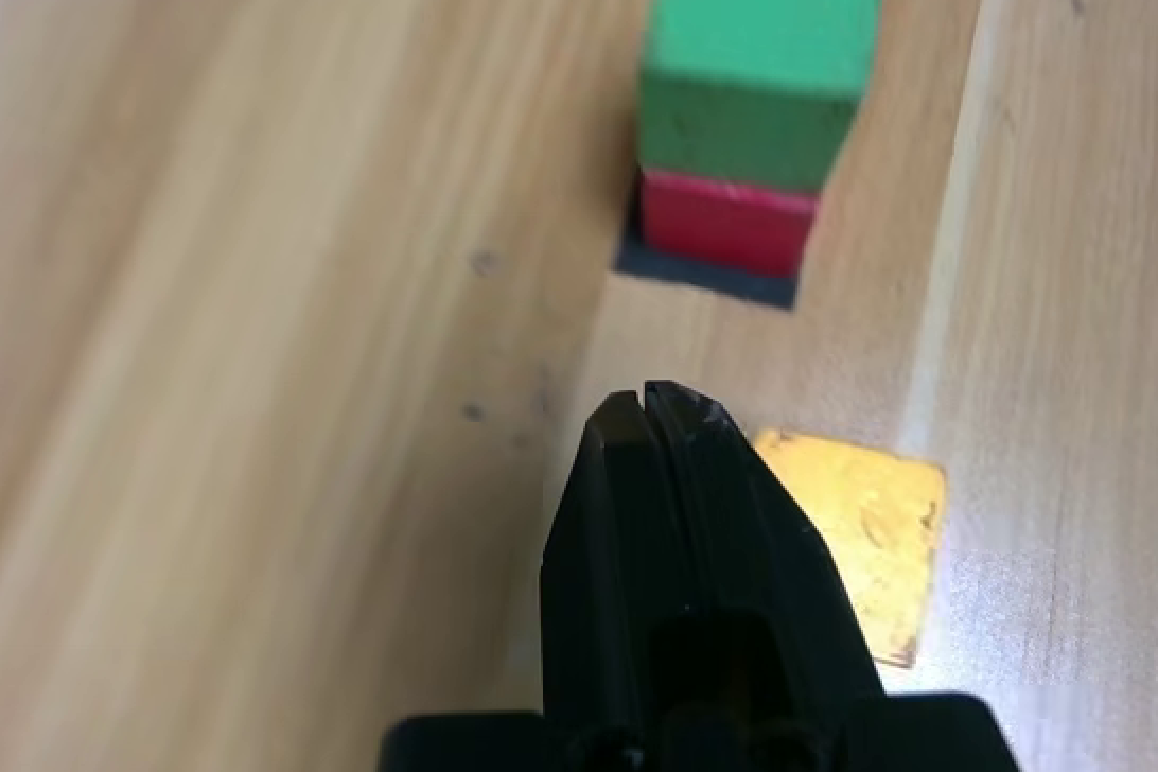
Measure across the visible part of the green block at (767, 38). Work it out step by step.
True size ≈ 4.0 cm
Edges: (653, 21), (873, 55)
Size in pixels = √((873 - 653)² + (55 - 21)²) = 223 px
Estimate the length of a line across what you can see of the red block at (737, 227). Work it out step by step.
True size ≈ 4.0 cm
Edges: (641, 212), (807, 238)
Size in pixels = √((807 - 641)² + (238 - 212)²) = 168 px
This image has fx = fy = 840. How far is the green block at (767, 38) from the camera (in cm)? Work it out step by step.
Distance = focal length · true size / size in pixels = 840 · 4.0 / 223 = 15.1 cm
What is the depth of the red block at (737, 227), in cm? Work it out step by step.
Distance = focal length · true size / size in pixels = 840 · 4.0 / 168 = 20.0 cm
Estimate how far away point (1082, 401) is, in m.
0.20
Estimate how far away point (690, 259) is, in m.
0.23
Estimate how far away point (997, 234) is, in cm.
21.8
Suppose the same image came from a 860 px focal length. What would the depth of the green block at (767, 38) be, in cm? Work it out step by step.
Distance = focal length · true size / size in pixels = 860 · 4.0 / 223 = 15.4 cm
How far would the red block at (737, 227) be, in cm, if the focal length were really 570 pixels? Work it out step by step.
Distance = focal length · true size / size in pixels = 570 · 4.0 / 168 = 13.6 cm
